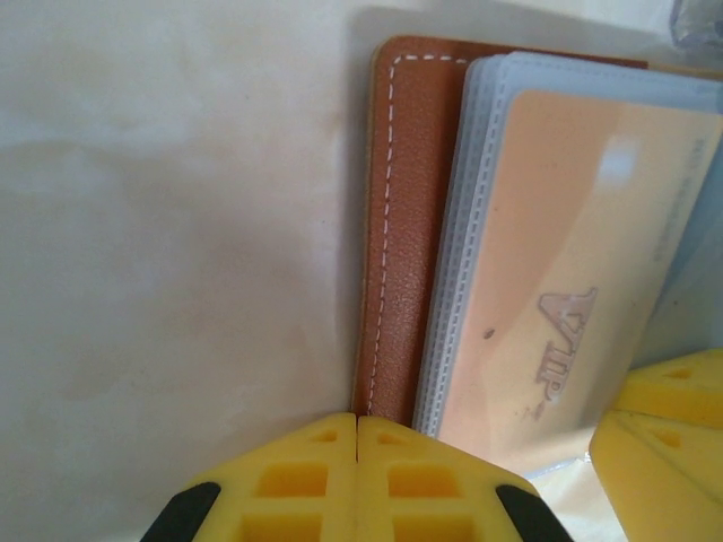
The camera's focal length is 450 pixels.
relative position of the peach card at (599, 177) wrt fingertips in gripper coords
(A) left 43 mm; down 53 mm; forward 10 mm (B) left 43 mm; up 53 mm; forward 10 mm (C) right 43 mm; down 53 mm; forward 10 mm (D) right 43 mm; up 53 mm; forward 10 mm
D
